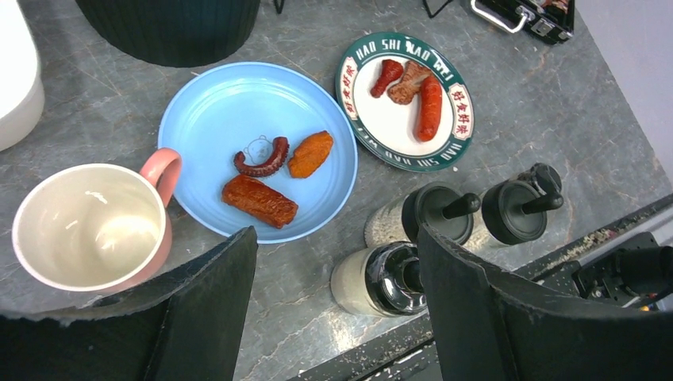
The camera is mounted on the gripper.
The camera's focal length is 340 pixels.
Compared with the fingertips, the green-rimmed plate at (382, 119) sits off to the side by five centimetres to the right.
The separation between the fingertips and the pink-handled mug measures twenty-four centimetres.
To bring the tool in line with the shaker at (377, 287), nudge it right.
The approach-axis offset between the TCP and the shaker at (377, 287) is three centimetres.
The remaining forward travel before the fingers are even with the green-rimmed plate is twenty-seven centimetres.
